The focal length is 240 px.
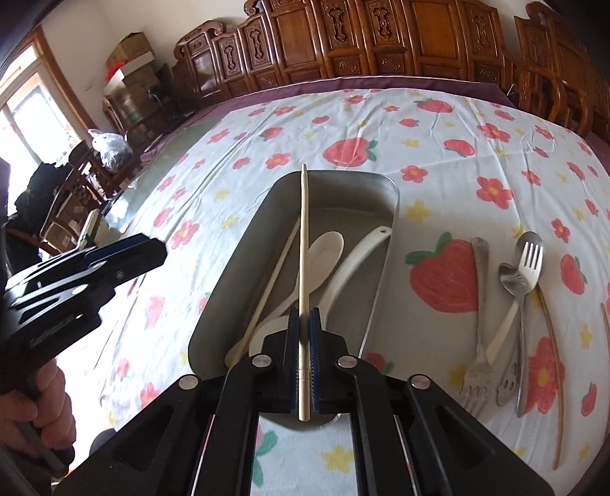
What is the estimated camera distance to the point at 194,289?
25.7 cm

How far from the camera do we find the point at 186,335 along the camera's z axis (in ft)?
0.738

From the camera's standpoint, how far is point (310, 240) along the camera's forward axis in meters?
0.243

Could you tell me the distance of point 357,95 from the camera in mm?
438

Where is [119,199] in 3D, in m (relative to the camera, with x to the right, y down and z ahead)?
(-0.592, -0.186, 0.569)

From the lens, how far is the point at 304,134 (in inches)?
15.00

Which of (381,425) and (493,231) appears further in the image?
(493,231)

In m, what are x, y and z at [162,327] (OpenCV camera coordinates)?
(-0.173, 0.085, 0.240)

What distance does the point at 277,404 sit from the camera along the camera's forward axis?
0.216 feet

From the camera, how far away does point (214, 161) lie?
17.06 inches

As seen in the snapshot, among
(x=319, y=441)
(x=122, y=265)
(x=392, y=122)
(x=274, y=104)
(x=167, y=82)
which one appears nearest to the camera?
(x=122, y=265)

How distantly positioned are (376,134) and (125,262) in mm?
367

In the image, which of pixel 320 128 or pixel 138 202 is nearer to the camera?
pixel 320 128

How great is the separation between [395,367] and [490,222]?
0.181 m

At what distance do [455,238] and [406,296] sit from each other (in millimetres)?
82

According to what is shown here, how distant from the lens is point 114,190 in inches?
43.52

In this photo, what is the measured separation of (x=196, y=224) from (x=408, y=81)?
982mm

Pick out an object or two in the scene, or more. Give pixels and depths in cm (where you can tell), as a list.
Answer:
- metal tray [381,183]: 19.6 cm
- pale wooden chopstick [304,229]
- cream spoon [324,252]: 20.6 cm
- strawberry tablecloth [343,115]: 39.1 cm
- white ladle spoon [355,260]: 20.0 cm
